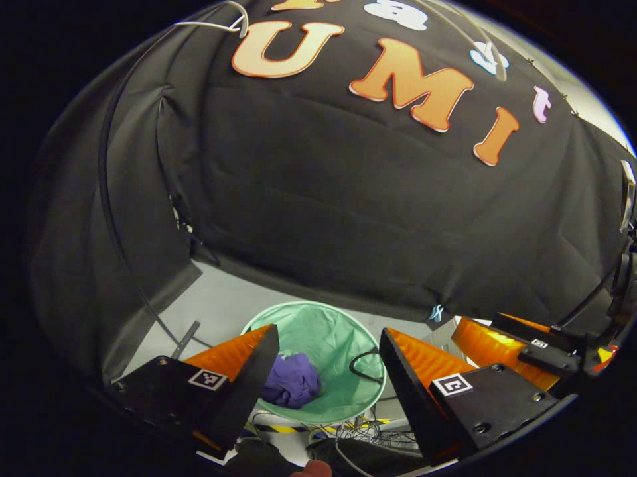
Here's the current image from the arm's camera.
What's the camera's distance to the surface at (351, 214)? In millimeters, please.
around 695 millimeters
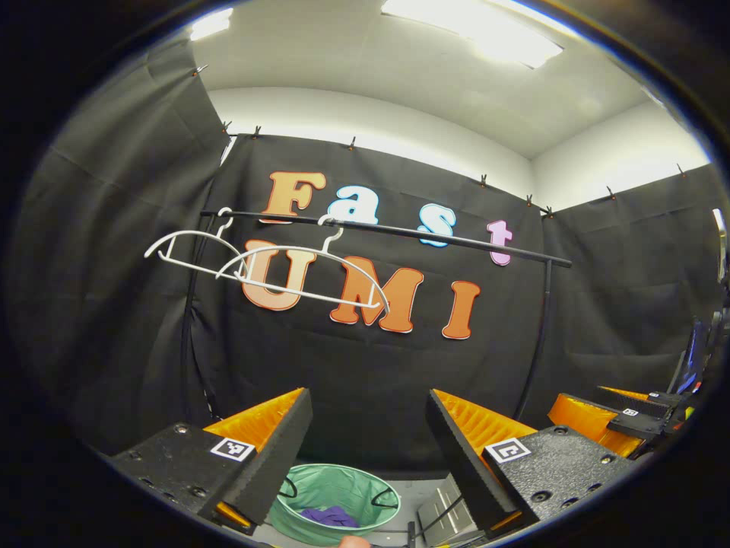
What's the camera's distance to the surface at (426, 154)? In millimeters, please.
around 1522 millimeters
